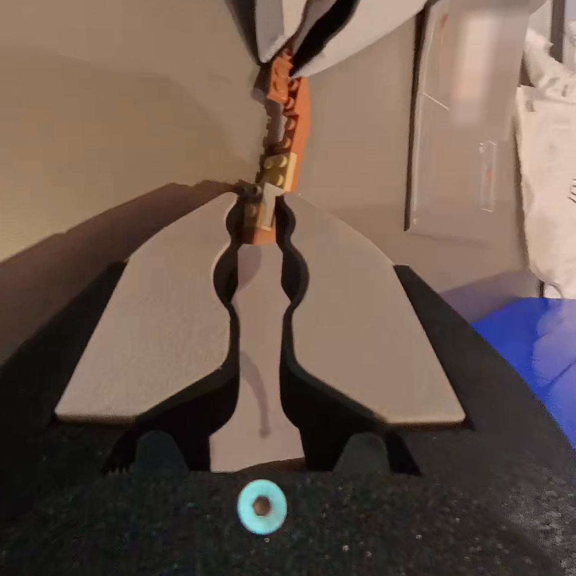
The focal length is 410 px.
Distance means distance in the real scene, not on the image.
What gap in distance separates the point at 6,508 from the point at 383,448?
0.169 feet

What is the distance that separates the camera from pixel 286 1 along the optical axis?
13.1 cm

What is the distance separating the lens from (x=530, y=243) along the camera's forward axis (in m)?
0.372

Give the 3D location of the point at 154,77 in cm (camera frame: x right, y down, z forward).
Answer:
(-4.8, -7.5, 13.1)

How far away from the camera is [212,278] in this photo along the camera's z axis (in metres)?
0.090

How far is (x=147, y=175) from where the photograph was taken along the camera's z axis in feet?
0.439

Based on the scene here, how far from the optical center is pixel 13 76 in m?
0.103

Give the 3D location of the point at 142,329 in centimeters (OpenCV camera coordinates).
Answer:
(-2.8, 0.7, 7.8)

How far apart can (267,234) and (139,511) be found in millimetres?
110

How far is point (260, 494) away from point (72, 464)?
0.027 meters

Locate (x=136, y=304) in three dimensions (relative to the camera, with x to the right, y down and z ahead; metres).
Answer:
(-0.032, 0.003, 0.083)

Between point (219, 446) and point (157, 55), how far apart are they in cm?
15.1

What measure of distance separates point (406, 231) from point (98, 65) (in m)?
0.189

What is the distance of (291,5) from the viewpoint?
0.132m

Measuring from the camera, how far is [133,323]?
0.079 m

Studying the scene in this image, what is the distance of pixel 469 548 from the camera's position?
5.3 cm

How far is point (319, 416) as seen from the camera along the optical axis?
7.6 centimetres
